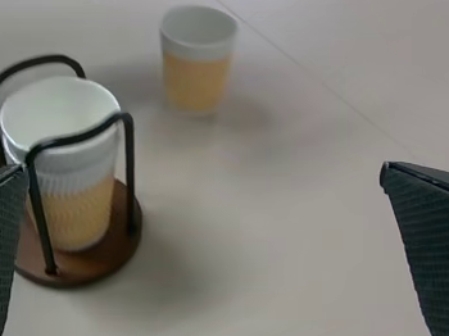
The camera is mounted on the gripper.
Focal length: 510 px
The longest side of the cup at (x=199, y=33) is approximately 3.8 in.
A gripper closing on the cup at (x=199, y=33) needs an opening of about 2.2 in.
